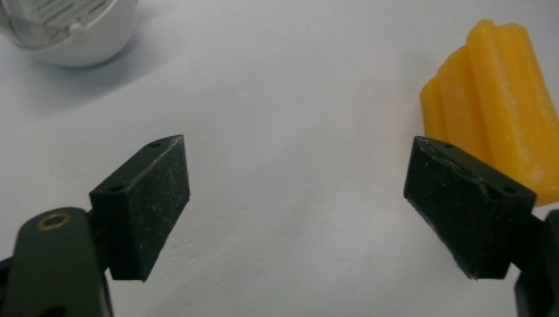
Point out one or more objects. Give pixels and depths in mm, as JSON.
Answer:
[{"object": "yellow block", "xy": [491, 99], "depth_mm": 151}]

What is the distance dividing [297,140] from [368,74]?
8.9 centimetres

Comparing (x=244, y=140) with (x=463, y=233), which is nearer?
(x=463, y=233)

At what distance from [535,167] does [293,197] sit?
0.406ft

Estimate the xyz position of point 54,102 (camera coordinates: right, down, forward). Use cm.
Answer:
(-16.3, -4.1, 20.6)

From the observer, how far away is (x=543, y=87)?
14.9 centimetres

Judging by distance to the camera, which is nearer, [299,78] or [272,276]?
[272,276]

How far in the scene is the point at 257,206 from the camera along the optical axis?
182mm

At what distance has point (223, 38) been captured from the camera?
0.242m

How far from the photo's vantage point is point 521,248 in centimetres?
6.8

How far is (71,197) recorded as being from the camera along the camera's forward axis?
17.7 cm

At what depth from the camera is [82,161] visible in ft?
0.615

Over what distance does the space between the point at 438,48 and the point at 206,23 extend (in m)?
0.207

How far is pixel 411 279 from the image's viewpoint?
0.170 metres

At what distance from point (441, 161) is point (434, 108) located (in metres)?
0.141

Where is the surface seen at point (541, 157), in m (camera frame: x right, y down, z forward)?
(0.120, 0.000, 0.130)

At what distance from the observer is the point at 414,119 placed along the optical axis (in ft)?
0.722

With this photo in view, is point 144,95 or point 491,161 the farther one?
point 144,95
